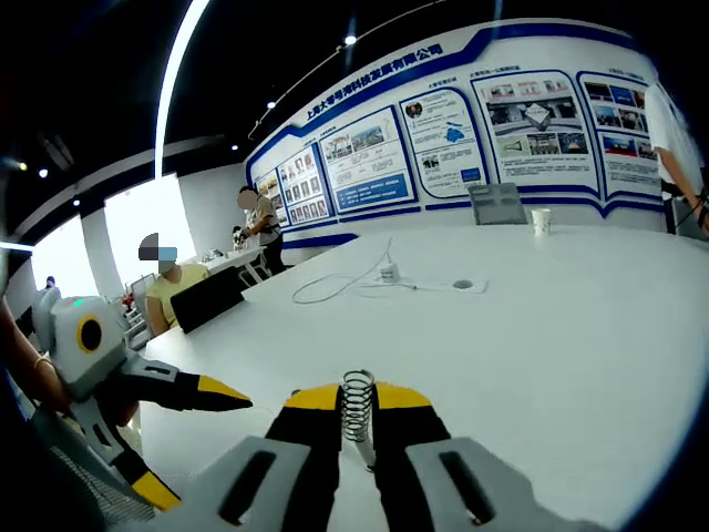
Query: Depth order question: does the surface at (269, 211) come after the surface at (392, 123) going away from the camera? (Y/N)
Result: Y
Query: What's the depth to the surface at (248, 171), in m? A rough figure will do.
Result: 4.1 m
Query: What is the distance between the camera and the surface at (413, 197), in m? A rough figure will do.
Result: 2.3 m
Query: What is the distance between the camera and the surface at (263, 387), in m? A rough figure will do.
Result: 0.3 m
Query: Give me the direct distance from the surface at (248, 171) to the surface at (263, 387). Measure in m. A rough figure will do.
Result: 5.0 m
